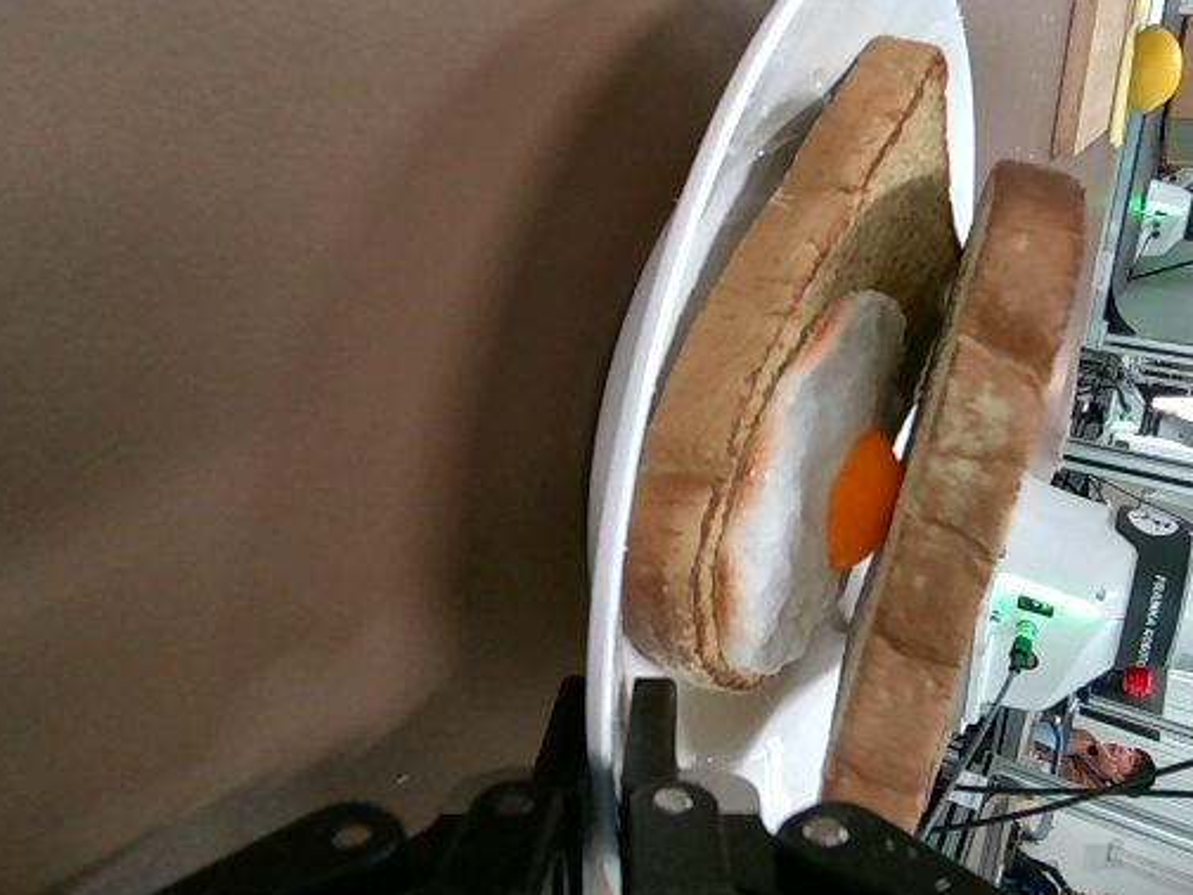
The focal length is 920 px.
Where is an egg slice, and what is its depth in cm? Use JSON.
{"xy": [829, 396], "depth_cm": 19.4}
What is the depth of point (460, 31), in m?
0.13
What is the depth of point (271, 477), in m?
0.11
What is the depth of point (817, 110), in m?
0.20
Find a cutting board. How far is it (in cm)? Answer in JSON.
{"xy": [1099, 8], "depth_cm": 65.2}
